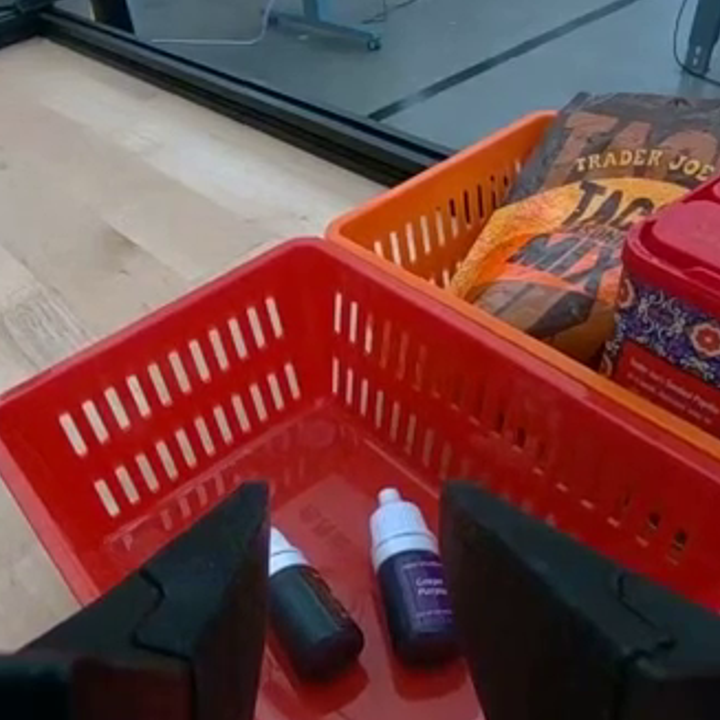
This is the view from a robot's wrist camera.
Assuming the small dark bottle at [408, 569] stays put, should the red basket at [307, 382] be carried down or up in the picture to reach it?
down
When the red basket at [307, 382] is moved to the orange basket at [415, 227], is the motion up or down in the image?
up
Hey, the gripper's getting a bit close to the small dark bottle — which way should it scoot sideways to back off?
left
